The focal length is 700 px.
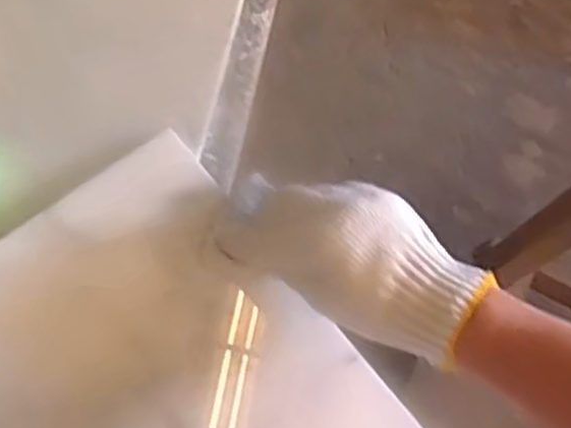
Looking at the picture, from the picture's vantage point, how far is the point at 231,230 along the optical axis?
45.9 centimetres

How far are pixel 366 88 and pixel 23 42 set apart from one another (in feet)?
3.509

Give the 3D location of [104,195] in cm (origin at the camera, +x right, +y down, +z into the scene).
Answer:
(-12.0, -1.2, 45.0)

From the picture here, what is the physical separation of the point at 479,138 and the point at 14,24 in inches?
43.78

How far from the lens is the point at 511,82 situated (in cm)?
152.3

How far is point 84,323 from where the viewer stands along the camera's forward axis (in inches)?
16.52

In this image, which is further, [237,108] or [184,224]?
[237,108]

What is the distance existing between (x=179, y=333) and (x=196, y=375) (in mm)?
28

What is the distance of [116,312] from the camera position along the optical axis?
1.405 feet

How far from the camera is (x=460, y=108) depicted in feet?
4.858

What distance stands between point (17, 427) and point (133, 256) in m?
0.126

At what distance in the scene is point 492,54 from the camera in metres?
1.550

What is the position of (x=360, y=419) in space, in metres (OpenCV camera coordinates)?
(0.045, 0.129, 0.452)

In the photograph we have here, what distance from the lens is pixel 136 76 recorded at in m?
0.507

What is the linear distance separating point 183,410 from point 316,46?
119.4 cm

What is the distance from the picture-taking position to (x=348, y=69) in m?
1.505

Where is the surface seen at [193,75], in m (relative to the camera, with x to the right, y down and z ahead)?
(-0.069, -0.103, 0.518)

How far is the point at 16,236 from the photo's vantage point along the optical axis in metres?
0.422

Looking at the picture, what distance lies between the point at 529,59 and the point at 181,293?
1300 mm
